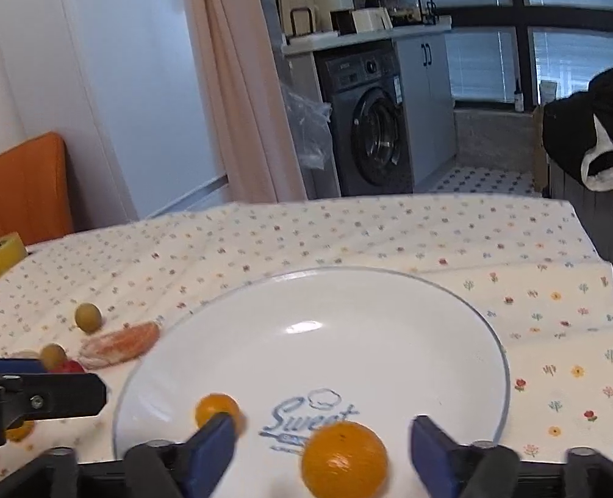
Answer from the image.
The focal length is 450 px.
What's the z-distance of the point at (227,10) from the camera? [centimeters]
114.6 centimeters.
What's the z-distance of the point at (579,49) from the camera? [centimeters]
203.9 centimeters.
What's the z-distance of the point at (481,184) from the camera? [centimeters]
239.2 centimeters.
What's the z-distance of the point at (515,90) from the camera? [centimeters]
237.3 centimeters.
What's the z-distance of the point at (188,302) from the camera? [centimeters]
38.3 centimeters.
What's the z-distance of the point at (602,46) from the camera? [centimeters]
194.0 centimeters.
